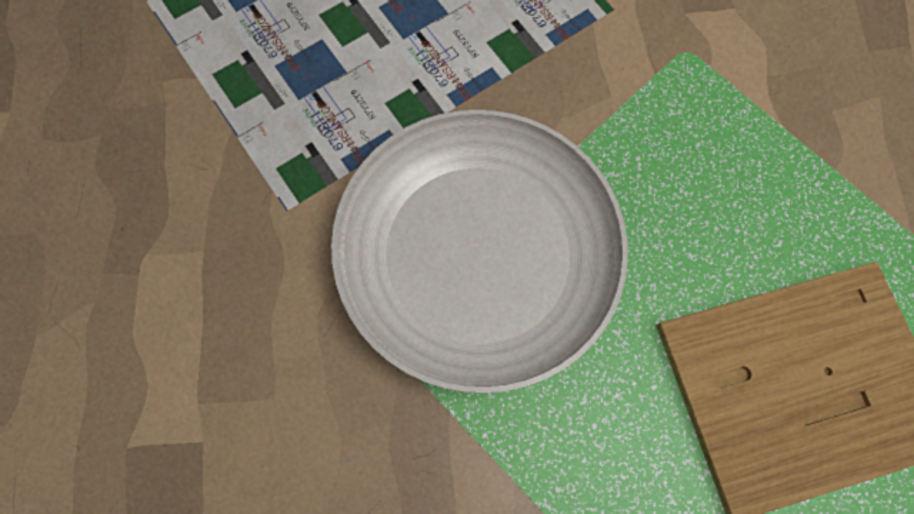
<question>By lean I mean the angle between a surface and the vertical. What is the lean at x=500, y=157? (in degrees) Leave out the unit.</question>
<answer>69</answer>
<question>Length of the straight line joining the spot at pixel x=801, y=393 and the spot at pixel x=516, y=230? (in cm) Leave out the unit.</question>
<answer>21.1</answer>
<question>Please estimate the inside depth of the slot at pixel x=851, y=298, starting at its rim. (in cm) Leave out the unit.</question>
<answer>0.4</answer>
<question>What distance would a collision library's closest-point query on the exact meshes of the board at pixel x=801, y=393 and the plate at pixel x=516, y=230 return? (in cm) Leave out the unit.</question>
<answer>3.5</answer>
